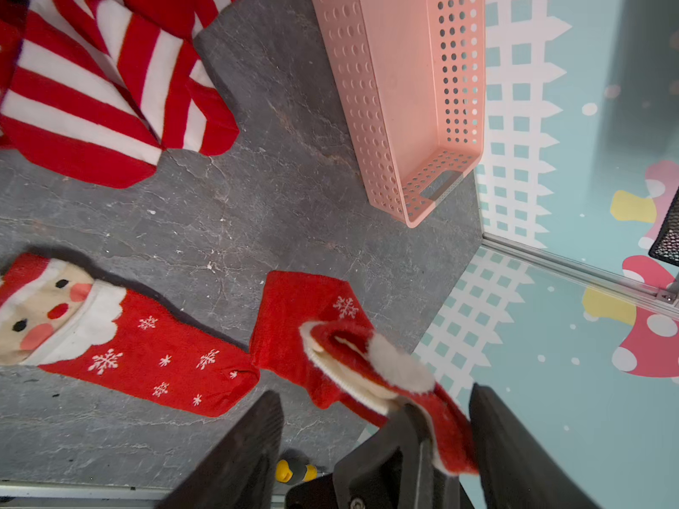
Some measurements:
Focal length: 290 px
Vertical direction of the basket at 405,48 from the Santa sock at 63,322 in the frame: up
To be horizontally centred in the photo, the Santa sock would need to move right.
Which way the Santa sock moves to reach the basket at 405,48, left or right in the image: right.
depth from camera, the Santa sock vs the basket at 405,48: closer
